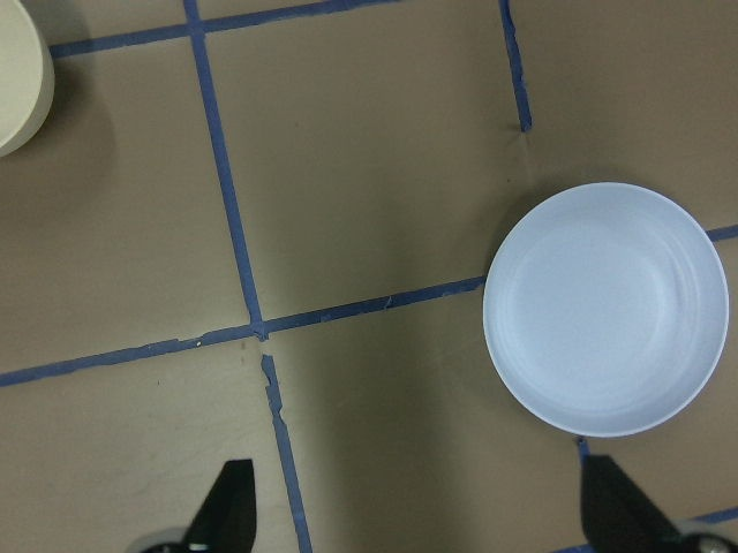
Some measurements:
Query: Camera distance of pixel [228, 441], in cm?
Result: 43.6
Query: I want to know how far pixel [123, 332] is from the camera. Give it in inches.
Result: 16.7
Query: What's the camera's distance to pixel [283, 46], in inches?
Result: 16.5
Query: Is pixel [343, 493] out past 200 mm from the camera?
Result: Yep
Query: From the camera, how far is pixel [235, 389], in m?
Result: 0.434
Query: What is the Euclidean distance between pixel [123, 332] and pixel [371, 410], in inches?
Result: 8.1
